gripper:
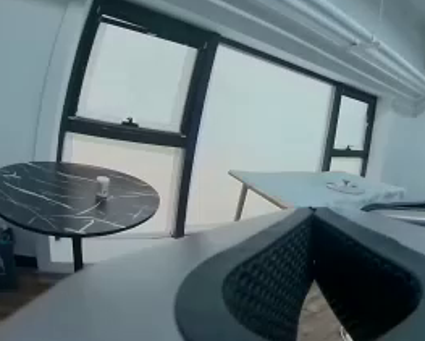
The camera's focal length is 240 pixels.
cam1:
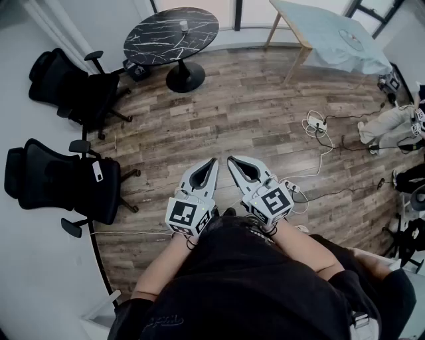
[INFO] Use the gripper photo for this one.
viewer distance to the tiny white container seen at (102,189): 1.2 m
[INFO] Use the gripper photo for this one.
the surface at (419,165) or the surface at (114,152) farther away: The surface at (419,165)
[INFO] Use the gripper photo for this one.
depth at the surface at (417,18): 2.3 m
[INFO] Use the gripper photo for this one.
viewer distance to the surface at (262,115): 2.3 m
